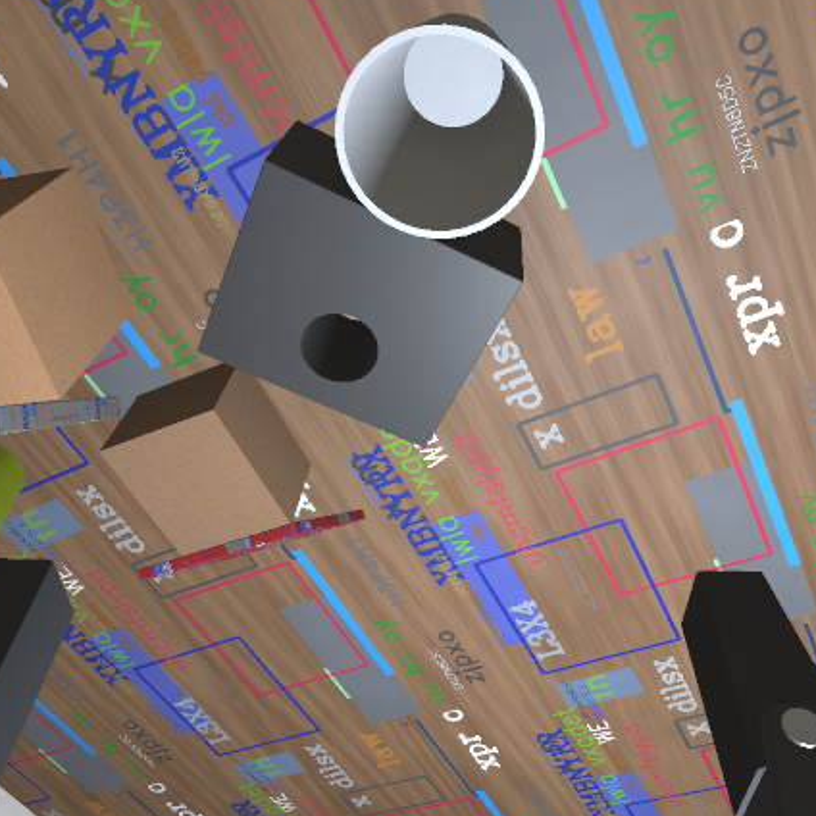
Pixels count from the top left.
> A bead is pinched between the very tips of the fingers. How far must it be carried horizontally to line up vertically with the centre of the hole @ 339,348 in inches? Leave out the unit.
4.5
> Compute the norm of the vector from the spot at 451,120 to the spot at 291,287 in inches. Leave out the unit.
4.4
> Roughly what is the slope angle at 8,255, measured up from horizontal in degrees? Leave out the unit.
90
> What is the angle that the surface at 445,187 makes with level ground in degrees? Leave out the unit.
84
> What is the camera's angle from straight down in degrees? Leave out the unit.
34
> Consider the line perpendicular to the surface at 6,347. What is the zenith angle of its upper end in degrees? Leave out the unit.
0
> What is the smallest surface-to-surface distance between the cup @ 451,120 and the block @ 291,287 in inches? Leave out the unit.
0.7
